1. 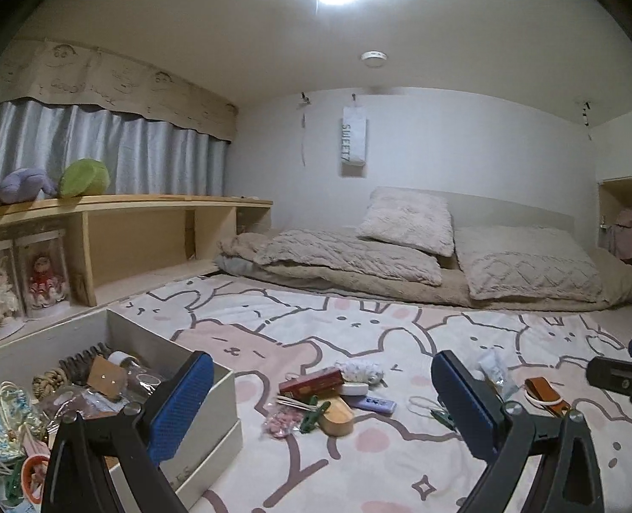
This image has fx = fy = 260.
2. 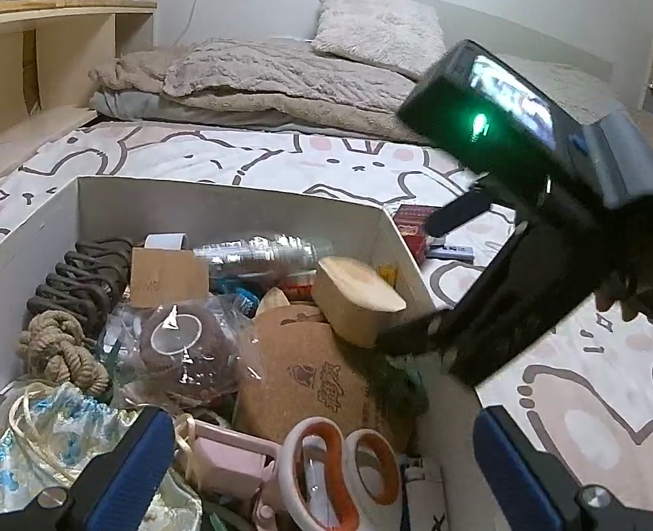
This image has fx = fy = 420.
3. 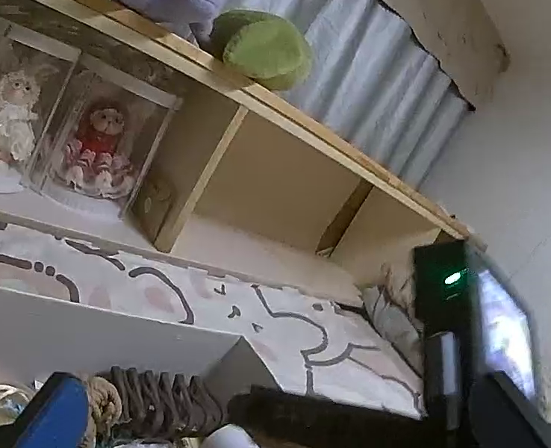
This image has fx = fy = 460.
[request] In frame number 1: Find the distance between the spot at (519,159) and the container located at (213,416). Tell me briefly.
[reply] Somewhere around 1534 millimetres.
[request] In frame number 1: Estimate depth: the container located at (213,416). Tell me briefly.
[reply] Depth: 191 millimetres.
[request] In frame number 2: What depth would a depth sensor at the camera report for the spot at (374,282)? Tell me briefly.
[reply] 265 millimetres from the camera.
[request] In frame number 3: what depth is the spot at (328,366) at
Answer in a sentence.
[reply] Its depth is about 723 millimetres.
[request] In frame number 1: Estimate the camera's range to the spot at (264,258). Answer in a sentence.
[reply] It's roughly 945 millimetres from the lens.
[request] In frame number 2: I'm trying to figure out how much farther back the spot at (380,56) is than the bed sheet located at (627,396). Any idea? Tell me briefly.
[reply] Close to 699 millimetres.
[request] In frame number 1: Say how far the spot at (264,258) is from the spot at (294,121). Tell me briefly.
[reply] 850 millimetres or so.
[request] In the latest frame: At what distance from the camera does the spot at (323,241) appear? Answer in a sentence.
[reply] I'd estimate 1289 millimetres.
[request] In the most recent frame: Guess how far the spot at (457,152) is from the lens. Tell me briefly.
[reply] Depth: 1501 millimetres.
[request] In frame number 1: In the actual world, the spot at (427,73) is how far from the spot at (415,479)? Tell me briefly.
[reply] Straight line: 1421 millimetres.
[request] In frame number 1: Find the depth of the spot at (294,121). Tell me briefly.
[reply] About 1313 millimetres from the camera.
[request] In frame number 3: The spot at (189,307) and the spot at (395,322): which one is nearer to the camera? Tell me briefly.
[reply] The spot at (189,307), by the look of it.
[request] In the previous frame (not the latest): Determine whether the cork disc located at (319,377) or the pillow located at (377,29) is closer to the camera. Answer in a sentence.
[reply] That would be the cork disc.
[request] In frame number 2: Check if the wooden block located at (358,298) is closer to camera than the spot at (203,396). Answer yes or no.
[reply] No
